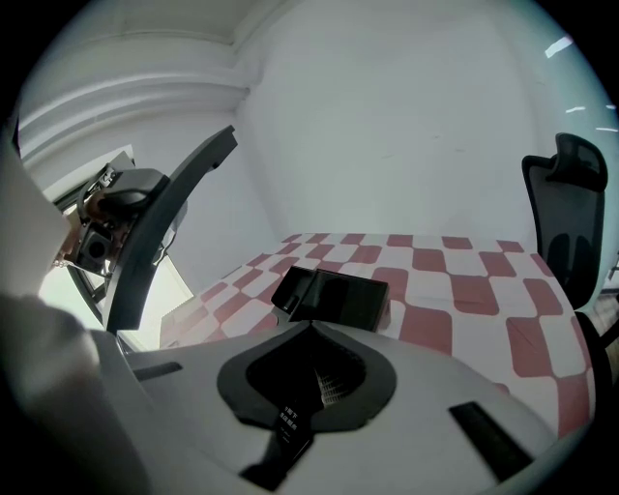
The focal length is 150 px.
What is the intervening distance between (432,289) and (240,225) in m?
1.505

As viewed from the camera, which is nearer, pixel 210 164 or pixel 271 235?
pixel 210 164

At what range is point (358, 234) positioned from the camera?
0.460 metres

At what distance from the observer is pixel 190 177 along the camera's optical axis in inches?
3.30

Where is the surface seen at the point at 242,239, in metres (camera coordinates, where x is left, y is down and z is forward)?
(0.701, -0.075, 1.380)

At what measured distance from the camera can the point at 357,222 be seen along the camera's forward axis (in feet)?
3.346

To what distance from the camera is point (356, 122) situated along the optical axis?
2.267 ft

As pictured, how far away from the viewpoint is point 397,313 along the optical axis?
175mm

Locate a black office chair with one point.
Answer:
[570,209]

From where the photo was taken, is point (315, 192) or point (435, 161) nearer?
point (435, 161)

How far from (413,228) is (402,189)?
0.251 metres

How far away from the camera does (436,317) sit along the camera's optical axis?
14.6 cm

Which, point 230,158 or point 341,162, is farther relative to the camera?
point 230,158

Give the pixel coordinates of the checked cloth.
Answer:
(464, 280)

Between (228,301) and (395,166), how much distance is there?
3.228 ft

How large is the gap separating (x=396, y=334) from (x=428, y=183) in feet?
2.848

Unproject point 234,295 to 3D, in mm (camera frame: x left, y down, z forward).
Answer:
(192, 120, 327)

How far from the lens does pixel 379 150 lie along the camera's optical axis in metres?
0.712

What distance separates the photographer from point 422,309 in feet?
0.540
